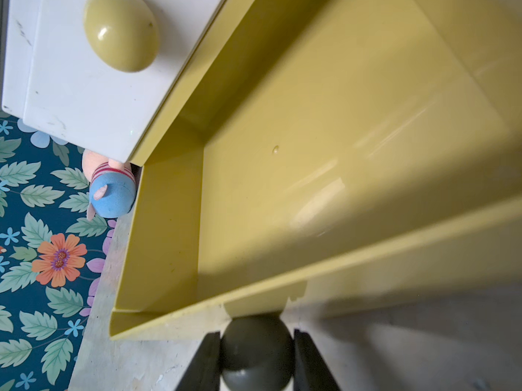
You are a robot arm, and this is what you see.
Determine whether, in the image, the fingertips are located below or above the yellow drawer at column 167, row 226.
below
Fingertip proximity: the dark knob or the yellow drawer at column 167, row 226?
dark knob
